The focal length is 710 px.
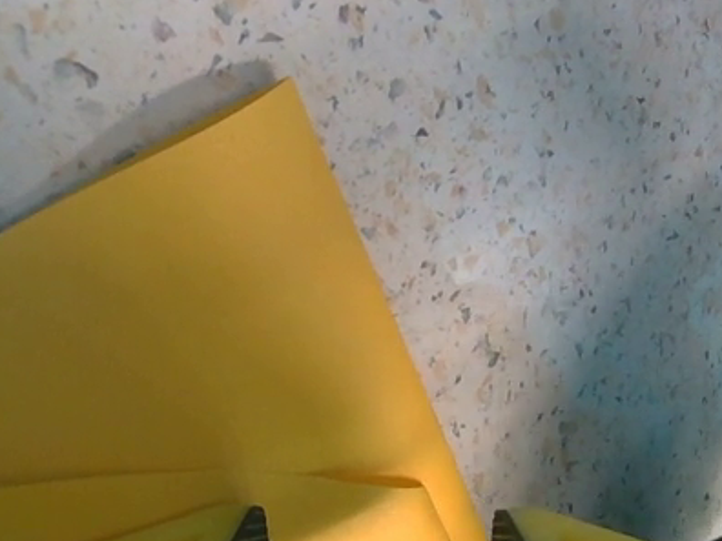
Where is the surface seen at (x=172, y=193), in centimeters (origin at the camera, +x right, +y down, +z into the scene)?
(-2.2, -0.9, 8.2)

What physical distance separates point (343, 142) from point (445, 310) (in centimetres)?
3.4

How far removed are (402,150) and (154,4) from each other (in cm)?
4.2

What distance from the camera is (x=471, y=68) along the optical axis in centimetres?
11.5

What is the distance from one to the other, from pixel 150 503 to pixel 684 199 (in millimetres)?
136

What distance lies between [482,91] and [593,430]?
0.077 meters

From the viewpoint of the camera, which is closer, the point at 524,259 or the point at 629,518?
the point at 524,259

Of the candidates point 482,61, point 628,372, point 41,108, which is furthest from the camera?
point 628,372

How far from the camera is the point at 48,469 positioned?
76mm

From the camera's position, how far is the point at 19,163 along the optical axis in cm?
7.4

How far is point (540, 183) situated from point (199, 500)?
0.264 feet

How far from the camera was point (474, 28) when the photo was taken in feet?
0.377

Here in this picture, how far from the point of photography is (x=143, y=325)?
81 mm

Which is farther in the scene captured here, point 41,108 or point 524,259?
point 524,259

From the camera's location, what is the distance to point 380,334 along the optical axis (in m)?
0.106

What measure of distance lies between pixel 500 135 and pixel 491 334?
3.4 centimetres

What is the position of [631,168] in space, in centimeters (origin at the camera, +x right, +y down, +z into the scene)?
(5.7, -2.1, 14.9)

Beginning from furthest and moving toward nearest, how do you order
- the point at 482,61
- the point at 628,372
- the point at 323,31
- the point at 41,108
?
the point at 628,372 → the point at 482,61 → the point at 323,31 → the point at 41,108

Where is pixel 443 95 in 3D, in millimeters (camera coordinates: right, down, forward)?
(13, -28, 112)

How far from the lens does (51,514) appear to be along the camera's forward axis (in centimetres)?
7.6

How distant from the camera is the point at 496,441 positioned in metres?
0.129

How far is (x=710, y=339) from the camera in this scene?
181 millimetres
